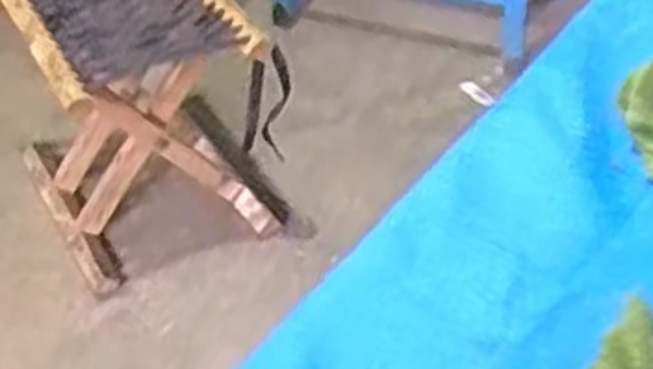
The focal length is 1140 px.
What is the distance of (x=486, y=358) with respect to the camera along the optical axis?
531 millimetres

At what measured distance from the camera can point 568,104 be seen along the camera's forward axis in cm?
67.4

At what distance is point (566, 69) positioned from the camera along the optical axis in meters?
0.697

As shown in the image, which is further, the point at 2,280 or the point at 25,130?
the point at 25,130

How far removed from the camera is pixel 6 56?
1.869 metres

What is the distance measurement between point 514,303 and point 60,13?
1005 mm

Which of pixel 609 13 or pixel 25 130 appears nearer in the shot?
pixel 609 13

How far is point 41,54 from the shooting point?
1.345m

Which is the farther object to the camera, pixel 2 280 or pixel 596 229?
pixel 2 280

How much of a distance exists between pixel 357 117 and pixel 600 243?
116.3cm

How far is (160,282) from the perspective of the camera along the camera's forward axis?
149.5cm

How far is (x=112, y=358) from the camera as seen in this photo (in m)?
1.359

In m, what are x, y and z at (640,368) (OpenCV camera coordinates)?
(0.133, 0.079, 0.504)

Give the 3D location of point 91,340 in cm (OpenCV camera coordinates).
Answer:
(-29.0, 19.3, 138.7)

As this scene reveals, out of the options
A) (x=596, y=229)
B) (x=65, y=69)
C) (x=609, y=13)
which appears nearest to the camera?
(x=596, y=229)

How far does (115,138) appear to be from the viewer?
5.119 ft

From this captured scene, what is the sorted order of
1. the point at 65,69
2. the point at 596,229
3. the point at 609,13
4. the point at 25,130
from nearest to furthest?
the point at 596,229
the point at 609,13
the point at 65,69
the point at 25,130

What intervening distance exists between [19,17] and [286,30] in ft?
1.891

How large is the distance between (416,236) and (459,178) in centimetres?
5.4

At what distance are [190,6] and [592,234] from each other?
0.965 meters

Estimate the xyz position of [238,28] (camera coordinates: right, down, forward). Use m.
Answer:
(-0.106, -0.186, 1.376)

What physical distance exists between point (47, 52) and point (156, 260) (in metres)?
0.344

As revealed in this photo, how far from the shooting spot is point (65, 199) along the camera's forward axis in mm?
1557
